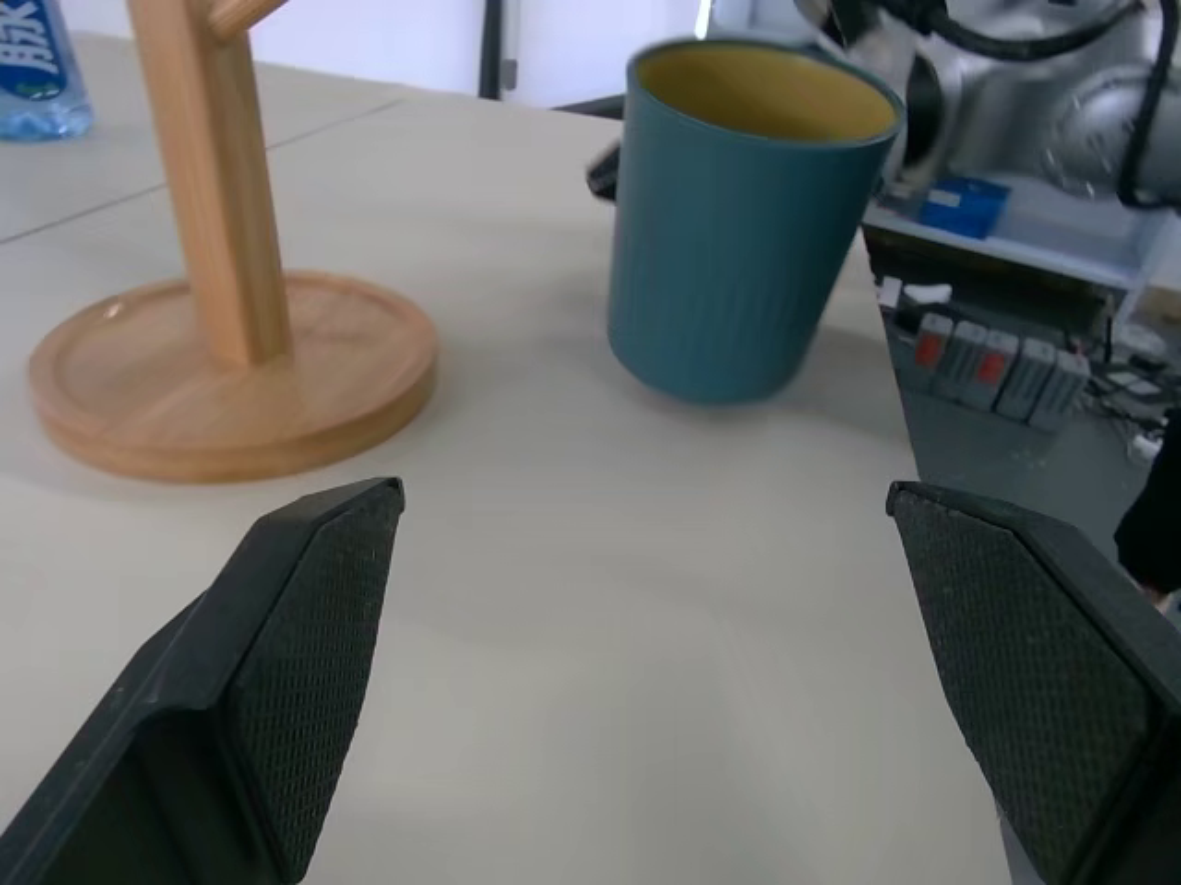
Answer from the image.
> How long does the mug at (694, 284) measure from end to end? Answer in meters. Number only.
0.119
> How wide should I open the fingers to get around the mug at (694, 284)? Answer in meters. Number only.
0.073
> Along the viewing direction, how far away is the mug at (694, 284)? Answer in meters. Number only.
0.223
